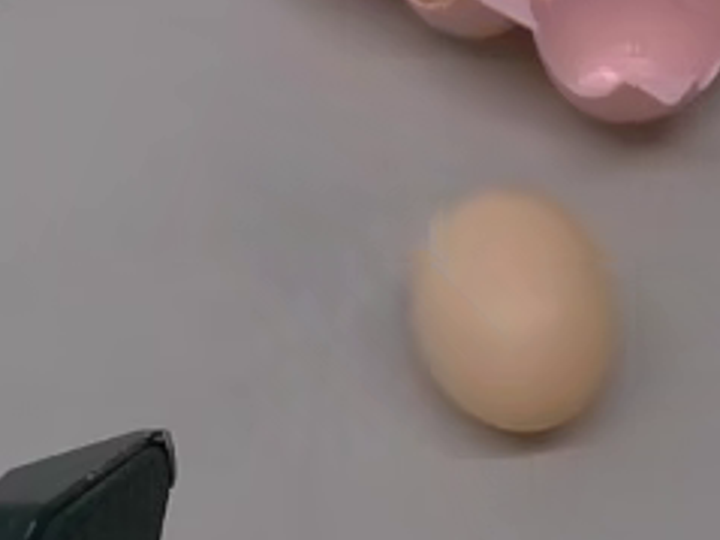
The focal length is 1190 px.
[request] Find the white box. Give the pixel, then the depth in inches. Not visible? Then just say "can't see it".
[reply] can't see it
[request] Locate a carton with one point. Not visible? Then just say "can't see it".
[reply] (616, 13)
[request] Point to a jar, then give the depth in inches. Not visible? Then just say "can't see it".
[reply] can't see it
